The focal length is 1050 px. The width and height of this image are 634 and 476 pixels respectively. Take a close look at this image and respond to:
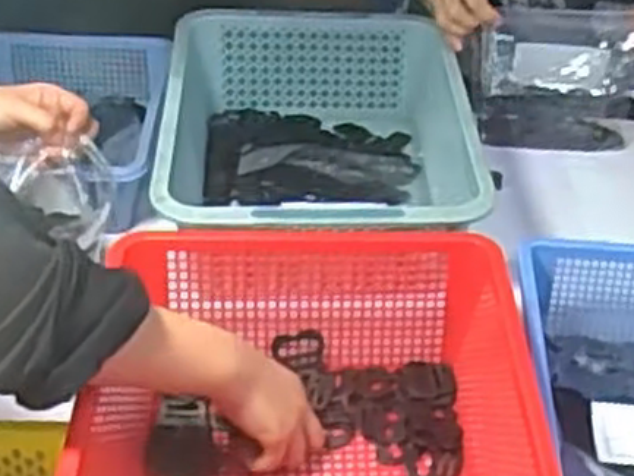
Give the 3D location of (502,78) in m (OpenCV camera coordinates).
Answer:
(0.213, -0.183, 1.183)

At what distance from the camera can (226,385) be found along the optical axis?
29.13 inches

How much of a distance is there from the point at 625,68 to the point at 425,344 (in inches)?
17.77

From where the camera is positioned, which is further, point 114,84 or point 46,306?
point 114,84

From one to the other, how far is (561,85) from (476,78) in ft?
0.34

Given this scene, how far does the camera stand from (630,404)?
86.5cm

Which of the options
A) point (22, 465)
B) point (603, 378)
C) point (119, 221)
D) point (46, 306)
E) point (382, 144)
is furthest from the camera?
point (382, 144)

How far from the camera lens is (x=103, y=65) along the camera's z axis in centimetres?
125.8

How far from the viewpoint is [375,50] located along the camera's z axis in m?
1.23

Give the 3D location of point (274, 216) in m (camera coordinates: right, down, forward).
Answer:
(-0.035, -0.019, 0.906)

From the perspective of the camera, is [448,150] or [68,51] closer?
[448,150]

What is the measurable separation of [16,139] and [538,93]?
570 millimetres

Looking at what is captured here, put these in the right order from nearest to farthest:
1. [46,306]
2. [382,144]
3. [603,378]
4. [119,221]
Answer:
[46,306] < [603,378] < [119,221] < [382,144]

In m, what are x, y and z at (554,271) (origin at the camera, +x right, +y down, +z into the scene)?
(0.209, 0.030, 0.912)

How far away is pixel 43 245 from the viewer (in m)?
0.66

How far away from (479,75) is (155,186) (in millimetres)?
412

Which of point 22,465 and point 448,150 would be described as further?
point 448,150

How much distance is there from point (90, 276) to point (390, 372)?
317 mm

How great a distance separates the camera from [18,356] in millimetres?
644

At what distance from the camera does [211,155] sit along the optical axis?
1.18 metres

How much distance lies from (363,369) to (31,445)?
277 millimetres

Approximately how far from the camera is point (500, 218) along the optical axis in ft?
3.59

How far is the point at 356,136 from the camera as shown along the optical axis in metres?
1.25
